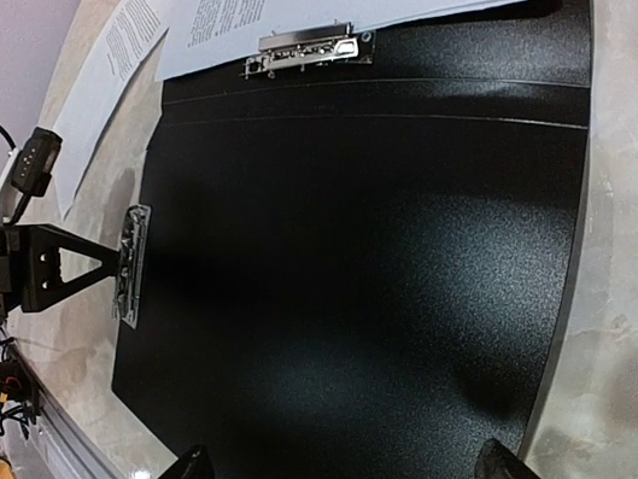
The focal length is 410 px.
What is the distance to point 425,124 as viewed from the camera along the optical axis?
0.583 feet

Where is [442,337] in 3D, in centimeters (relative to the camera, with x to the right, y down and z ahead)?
(5.0, 4.0, 16.0)

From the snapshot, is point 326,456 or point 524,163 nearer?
point 524,163

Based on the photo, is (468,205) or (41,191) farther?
(41,191)

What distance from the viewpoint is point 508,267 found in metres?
0.148

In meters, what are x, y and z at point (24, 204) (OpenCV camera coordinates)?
(-0.233, -0.030, 0.268)

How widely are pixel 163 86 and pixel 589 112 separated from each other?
324 mm

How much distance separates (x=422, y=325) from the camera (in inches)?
6.52

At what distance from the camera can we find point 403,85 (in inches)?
7.37

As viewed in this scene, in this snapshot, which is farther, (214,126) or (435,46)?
(214,126)

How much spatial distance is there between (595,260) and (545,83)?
2.99 inches

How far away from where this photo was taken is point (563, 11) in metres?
0.143

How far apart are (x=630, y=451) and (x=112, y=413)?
0.383m

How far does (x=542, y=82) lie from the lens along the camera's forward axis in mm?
148

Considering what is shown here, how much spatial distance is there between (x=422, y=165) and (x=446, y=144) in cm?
1.5

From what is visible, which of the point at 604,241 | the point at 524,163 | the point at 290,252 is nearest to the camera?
the point at 604,241

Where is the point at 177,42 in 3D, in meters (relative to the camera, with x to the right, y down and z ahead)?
(-0.130, -0.179, 0.333)

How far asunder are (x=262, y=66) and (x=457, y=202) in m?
0.156

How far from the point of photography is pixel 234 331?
0.759 feet

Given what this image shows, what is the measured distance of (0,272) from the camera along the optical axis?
233 millimetres

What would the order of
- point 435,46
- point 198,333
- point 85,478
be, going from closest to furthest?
1. point 435,46
2. point 198,333
3. point 85,478

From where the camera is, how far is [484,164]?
0.159m
